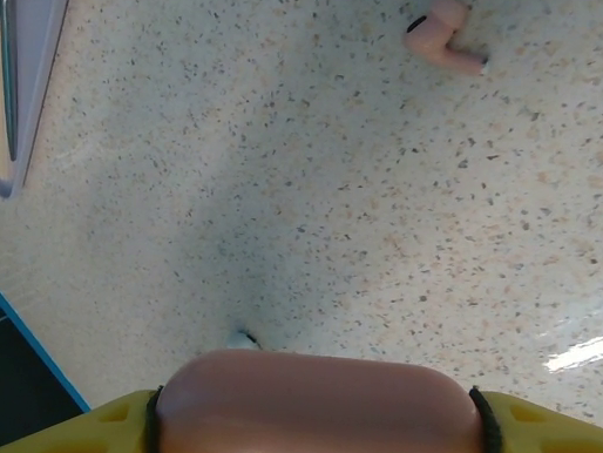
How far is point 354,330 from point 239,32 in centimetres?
16.6

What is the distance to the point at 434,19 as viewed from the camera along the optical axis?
159mm

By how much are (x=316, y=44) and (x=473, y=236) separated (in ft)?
0.35

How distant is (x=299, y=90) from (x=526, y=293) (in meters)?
0.14

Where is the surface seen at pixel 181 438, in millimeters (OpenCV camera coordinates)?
(-20, 34, 73)

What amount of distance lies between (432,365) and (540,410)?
0.16 metres

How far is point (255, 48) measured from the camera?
0.730 ft

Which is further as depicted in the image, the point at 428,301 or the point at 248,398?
the point at 428,301

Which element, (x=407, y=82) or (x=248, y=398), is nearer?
(x=248, y=398)

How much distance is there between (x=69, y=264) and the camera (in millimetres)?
455

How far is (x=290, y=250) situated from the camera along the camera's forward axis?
26.3cm

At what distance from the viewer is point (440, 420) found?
0.07 m

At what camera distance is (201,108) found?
26.0 centimetres

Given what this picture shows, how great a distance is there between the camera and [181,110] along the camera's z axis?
0.27 meters

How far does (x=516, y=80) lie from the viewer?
0.16m

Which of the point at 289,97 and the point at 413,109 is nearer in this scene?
the point at 413,109

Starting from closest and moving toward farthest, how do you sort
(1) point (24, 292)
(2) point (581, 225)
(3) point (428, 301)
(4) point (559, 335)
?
(2) point (581, 225)
(4) point (559, 335)
(3) point (428, 301)
(1) point (24, 292)

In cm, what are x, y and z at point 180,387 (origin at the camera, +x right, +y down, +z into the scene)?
(-2.1, 2.8, 7.8)

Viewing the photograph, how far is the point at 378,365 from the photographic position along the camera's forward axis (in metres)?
0.08

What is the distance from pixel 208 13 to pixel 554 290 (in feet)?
0.67

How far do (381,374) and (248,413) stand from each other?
2.4 cm

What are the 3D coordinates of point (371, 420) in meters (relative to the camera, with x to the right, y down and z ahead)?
(0.011, 0.032, 0.073)

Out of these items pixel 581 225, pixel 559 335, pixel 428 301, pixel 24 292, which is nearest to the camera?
pixel 581 225
